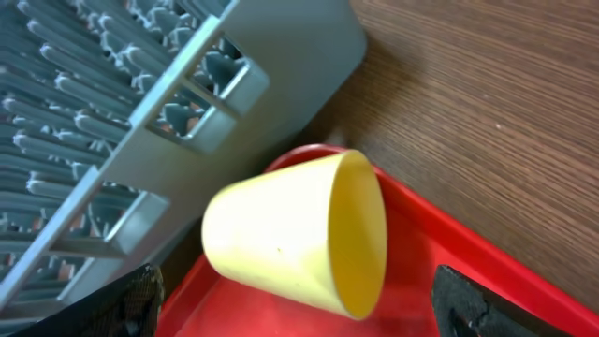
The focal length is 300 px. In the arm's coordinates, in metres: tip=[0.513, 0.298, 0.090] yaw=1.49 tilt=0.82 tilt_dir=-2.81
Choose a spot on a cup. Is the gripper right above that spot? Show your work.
Cup: pixel (295, 245)
Spot straight below the gripper: (322, 276)
Gap right in the image ≈ -0.011 m
Gap up in the image ≈ 0.012 m
Image right, in the arm's axes = (cos(yaw), sin(yaw)) = (cos(1.49), sin(1.49)) = (0.081, 0.997)
Image up, in the arm's axes = (-sin(yaw), cos(yaw)) = (-0.997, 0.081)
Move = gap right * image right + gap up * image up = -0.011 * (0.081, 0.997) + 0.012 * (-0.997, 0.081) = (-0.013, -0.010) m
Goal = tip + move = (0.513, 0.298) + (-0.013, -0.010) = (0.500, 0.288) m
Length of the move = sqrt((-0.013)^2 + (-0.010)^2) = 0.016 m
Lined up (within 0.02 m)? 0.016 < 0.02, so yes
